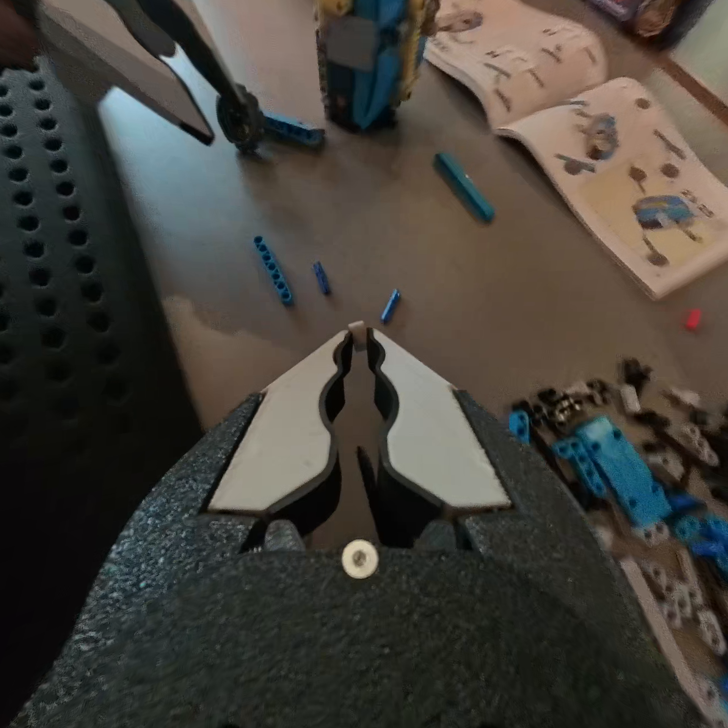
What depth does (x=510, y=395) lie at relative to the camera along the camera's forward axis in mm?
190

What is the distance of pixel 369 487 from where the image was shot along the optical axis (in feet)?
0.557

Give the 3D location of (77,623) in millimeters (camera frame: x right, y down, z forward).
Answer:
(-121, 110, 129)

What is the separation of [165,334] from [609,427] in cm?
27.1

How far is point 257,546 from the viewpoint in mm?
60

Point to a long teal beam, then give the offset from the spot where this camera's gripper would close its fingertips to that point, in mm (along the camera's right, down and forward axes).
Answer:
(464, 187), offset (77, -120, 81)

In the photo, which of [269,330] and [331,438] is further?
[269,330]

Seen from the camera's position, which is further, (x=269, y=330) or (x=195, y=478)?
(x=269, y=330)

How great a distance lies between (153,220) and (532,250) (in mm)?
277

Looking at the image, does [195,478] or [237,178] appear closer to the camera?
[195,478]

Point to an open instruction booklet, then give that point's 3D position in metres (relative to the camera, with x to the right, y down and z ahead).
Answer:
[591,157], at (0.180, -0.163, 0.242)

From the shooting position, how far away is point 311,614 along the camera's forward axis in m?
0.045

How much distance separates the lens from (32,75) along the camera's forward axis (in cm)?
23.0

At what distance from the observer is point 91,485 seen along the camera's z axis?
0.482 feet

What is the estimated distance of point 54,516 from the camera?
14.1 centimetres

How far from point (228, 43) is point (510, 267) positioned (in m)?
0.334

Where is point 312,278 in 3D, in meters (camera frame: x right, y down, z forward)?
(-0.036, -0.059, 0.211)

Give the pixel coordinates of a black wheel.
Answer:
[240,118]

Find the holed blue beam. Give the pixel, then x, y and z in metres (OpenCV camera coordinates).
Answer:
[273,269], at (-0.062, -0.065, 0.209)

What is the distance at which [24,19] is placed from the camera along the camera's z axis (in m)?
0.119

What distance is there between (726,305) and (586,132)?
0.550 feet
